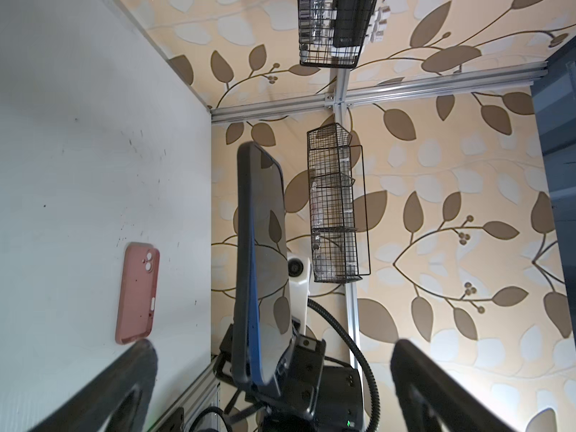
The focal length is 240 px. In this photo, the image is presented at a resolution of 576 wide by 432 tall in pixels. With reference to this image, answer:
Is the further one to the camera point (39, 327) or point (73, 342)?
point (73, 342)

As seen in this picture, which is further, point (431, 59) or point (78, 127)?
point (431, 59)

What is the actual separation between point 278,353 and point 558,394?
865 millimetres

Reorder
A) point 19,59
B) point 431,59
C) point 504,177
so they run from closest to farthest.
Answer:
point 19,59 → point 431,59 → point 504,177

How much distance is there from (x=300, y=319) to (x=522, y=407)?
29.81 inches

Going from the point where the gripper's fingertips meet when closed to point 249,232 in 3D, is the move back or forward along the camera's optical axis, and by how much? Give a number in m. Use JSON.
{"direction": "forward", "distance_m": 0.058}

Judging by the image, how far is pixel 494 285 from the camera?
26.40 inches

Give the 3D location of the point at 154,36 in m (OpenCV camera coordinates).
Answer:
(-0.294, -0.367, 0.511)

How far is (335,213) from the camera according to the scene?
71.0cm

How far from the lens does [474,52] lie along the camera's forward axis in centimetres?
63.3

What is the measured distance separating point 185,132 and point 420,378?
653 millimetres

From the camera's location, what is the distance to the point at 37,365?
0.852ft

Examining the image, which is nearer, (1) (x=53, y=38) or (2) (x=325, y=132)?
(1) (x=53, y=38)

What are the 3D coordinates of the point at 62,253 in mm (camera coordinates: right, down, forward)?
(-291, 45, 293)

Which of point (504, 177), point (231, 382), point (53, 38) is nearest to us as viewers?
point (231, 382)

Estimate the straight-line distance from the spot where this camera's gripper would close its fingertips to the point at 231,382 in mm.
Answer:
175

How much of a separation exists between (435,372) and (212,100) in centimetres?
82.3

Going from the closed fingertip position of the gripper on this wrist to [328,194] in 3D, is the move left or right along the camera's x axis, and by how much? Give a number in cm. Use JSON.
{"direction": "right", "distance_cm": 12.3}

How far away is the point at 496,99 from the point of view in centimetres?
72.7

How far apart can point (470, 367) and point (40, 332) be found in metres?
0.890

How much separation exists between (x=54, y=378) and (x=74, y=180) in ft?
0.767

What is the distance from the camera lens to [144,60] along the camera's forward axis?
0.463 metres

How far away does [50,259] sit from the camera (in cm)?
27.9

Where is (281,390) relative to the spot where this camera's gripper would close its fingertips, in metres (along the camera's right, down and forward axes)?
(0.000, 0.088, 0.112)

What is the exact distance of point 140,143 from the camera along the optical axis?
0.443 metres

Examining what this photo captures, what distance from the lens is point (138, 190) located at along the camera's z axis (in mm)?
432

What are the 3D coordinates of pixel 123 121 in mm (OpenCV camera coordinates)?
(-287, -153, 402)
